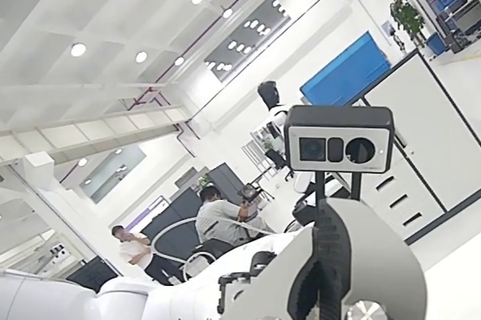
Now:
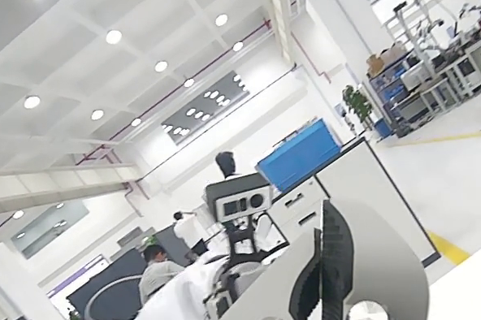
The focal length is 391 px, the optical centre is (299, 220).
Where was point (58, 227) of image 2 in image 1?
[120, 172]
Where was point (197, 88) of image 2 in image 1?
[236, 19]
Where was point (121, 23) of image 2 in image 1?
out of view
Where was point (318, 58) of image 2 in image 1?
out of view
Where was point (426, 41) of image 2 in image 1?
out of view
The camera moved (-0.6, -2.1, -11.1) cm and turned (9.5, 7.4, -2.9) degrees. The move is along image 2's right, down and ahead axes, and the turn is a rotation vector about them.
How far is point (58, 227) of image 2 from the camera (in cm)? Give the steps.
In image 1: (120, 172)
Lens distortion: too large to triangulate
Depth by eye: about 605.5 cm
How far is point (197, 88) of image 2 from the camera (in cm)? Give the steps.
In image 1: (236, 19)
Lens distortion: small
Corrected for the turn = (236, 19) rotated by (-9.5, -7.4, 2.9) degrees = (197, 87)
Parallax in y = 87 - 88 = -1 px, too small to triangulate
Depth by eye: about 630.0 cm
